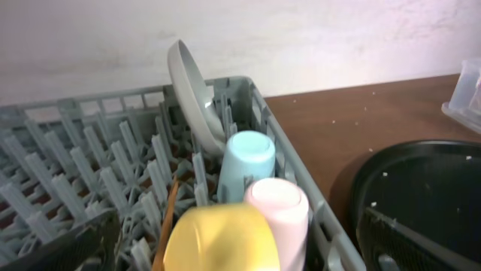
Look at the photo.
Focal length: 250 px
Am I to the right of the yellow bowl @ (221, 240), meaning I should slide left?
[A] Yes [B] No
[A] Yes
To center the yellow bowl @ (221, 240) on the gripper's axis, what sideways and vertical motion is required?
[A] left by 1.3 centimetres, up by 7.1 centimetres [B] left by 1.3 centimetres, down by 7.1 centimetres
[B] left by 1.3 centimetres, down by 7.1 centimetres
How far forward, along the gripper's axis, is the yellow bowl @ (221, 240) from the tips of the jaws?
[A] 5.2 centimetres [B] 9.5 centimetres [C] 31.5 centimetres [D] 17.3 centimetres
[A] 5.2 centimetres
